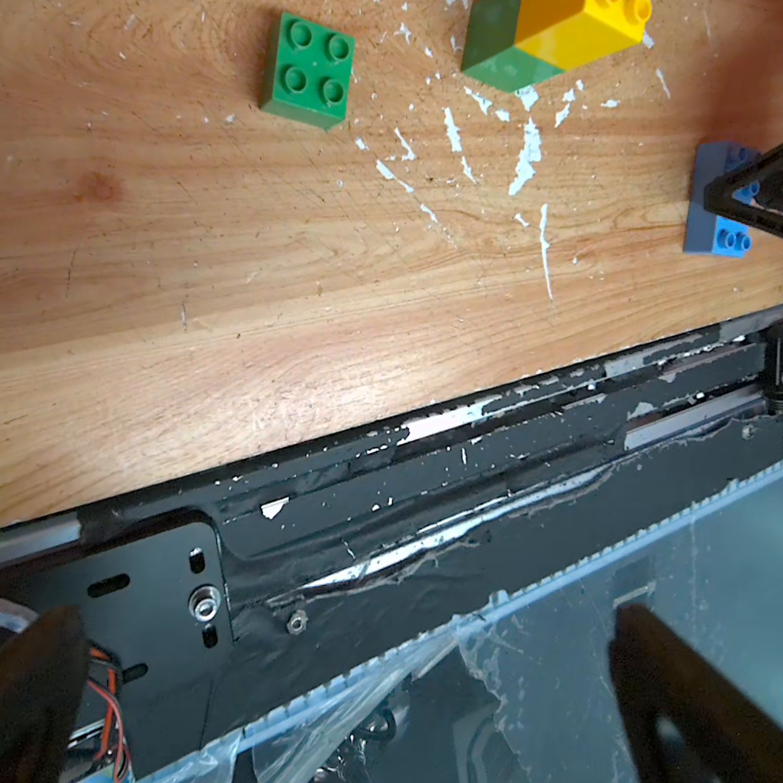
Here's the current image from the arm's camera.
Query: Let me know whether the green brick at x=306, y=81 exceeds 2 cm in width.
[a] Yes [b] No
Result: [a] Yes
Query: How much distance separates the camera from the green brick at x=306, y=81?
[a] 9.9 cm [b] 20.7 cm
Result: [b] 20.7 cm
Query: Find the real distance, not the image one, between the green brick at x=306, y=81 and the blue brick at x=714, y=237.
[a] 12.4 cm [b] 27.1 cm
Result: [b] 27.1 cm
